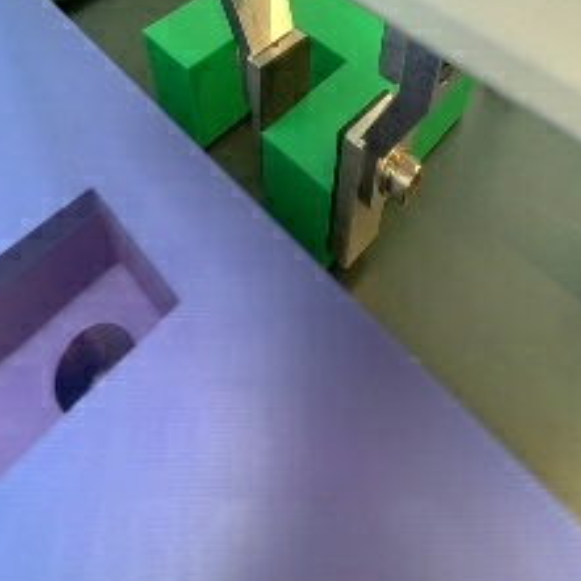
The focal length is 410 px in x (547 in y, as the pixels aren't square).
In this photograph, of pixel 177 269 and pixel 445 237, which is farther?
pixel 445 237

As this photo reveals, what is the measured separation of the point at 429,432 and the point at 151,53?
0.17 m

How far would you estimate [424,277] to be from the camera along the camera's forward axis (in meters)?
0.15

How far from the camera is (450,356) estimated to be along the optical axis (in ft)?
0.44

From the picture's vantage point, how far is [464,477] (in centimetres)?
6.3

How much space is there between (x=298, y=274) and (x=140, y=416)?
3.4cm

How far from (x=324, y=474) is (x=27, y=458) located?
0.155 ft

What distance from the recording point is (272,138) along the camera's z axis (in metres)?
0.14

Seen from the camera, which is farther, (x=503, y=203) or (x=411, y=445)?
(x=503, y=203)

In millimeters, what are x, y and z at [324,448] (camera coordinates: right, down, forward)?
(5, 19, 65)

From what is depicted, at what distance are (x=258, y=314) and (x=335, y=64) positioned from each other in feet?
0.41

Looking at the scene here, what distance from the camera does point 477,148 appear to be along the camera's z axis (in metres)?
0.18

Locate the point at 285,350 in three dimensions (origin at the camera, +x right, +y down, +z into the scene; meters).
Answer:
(-0.001, 0.008, 0.073)

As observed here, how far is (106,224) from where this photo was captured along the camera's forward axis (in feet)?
0.32

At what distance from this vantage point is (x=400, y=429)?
0.218 ft

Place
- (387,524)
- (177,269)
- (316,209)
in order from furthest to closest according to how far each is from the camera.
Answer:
(316,209)
(177,269)
(387,524)

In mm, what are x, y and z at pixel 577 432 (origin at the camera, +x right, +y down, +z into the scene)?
(85, 32, 123)

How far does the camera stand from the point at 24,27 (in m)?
0.12

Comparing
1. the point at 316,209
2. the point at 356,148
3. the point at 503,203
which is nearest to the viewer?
the point at 356,148

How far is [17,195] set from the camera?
0.300 feet

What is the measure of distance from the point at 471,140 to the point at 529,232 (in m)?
0.04

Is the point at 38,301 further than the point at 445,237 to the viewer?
No

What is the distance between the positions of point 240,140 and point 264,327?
128 millimetres
